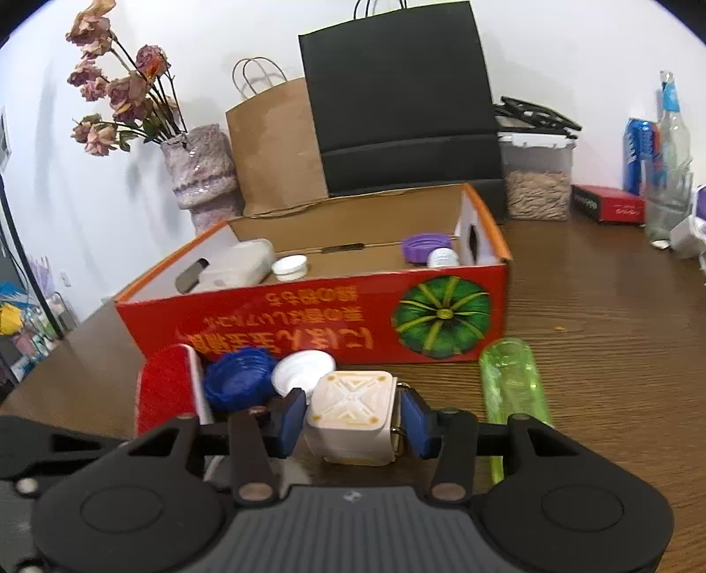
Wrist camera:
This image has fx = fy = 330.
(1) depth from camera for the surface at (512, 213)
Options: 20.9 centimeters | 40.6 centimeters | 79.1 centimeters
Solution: 40.6 centimeters
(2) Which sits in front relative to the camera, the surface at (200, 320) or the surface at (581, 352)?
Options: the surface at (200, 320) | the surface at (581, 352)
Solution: the surface at (581, 352)
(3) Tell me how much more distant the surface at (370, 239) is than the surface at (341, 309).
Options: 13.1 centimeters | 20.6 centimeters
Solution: 20.6 centimeters
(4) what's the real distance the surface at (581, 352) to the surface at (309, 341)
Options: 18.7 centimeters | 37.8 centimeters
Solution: 18.7 centimeters
